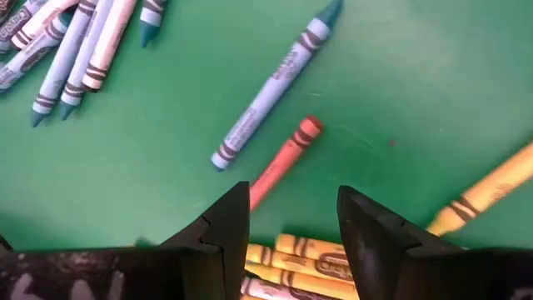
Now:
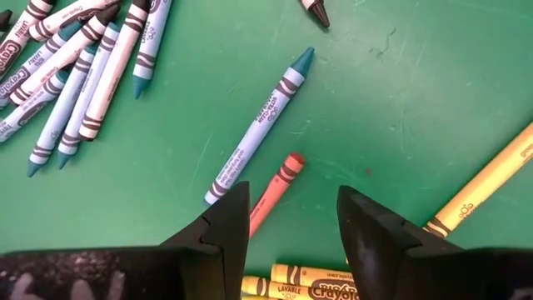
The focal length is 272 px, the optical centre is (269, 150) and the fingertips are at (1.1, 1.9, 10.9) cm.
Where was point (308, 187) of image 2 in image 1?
[324, 155]
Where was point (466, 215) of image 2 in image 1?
[500, 196]
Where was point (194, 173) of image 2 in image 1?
[202, 131]
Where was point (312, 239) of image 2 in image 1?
[323, 211]
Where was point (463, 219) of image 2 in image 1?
[496, 201]
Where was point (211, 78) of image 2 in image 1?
[226, 28]
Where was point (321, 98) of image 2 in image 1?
[346, 57]
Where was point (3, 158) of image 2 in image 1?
[6, 107]
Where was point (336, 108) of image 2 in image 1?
[362, 69]
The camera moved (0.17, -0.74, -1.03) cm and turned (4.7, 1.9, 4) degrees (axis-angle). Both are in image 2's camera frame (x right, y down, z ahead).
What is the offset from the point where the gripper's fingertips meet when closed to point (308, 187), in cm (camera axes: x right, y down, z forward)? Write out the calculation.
Same point in image 1: (324, 155)
Lens distortion: small
Corrected for the turn = (324, 155) rotated by (-4.7, -1.9, -4) degrees = (316, 174)
Disparity in y = 174 − 187 = -13 px
Pixels from centre = 174 − 150 = 24 px
Depth = (focal length × move down − pixels from centre × move ahead) / disparity = (272 × (-0.74) − 24 × (-1.03)) / (-13) = (-201.28 − (-24.72)) / (-13) = -176.56 / (-13) = 13.6 cm
Right of the camera = (x − centre x) × depth / focal length = (308 − 269) × 13.6 / 272 = 1.9 cm
Down from the camera = (y − centre y) × depth / focal length = (187 − 150) × 13.6 / 272 = 1.8 cm
Offset = (right, down, depth) − fingertips = (1.9, 1.8, 13.6) − (1.1, 1.9, 10.9) = (0.8, -0.1, 2.7) cm
Between the fingers? no
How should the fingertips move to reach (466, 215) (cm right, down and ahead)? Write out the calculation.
Same point in image 1: (500, 196)
Lens distortion: small
Corrected for the turn = (500, 196) rotated by (-4.7, -1.9, -4) degrees = (491, 202)
Disparity in x = 491 − 466 = 25 px
Pixels from centre = 491 − 269 = 222 px
Depth = (focal length × move right − pixels from centre × move ahead) / disparity = (272 × 0.17 − 222 × (-1.03)) / 25 = (46.24 − (-228.66)) / 25 = 274.9 / 25 = 11.0 cm
Right of the camera ≈ 8.1 cm
Down from the camera ≈ 2.7 cm
Offset = (right, down, depth) − fingertips = (8.1, 2.7, 11.0) − (1.1, 1.9, 10.9) = (7.0, 0.8, 0.1) cm
Between the fingers? no
